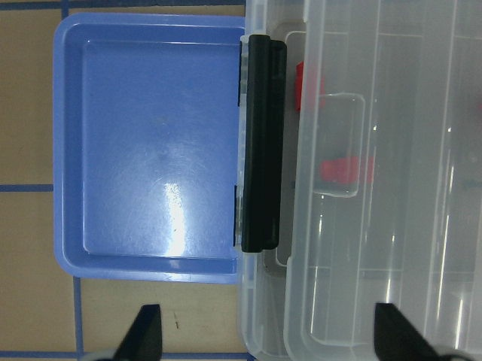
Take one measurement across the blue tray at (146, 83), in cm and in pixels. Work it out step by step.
Actual size ≈ 32.9 cm
Opposite edges: (141, 279), (149, 15)
Size in the image = √((149 − 141)² + (279 − 15)²) = 264 px
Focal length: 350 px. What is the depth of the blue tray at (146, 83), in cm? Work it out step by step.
Depth = focal length × actual size ÷ size in the image = 350 × 32.9 ÷ 264 = 43.6 cm
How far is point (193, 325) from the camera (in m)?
0.48
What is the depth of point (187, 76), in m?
0.45
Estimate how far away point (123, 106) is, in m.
0.46
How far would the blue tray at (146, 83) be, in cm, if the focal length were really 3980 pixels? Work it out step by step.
Depth = focal length × actual size ÷ size in the image = 3980 × 32.9 ÷ 264 = 496.0 cm
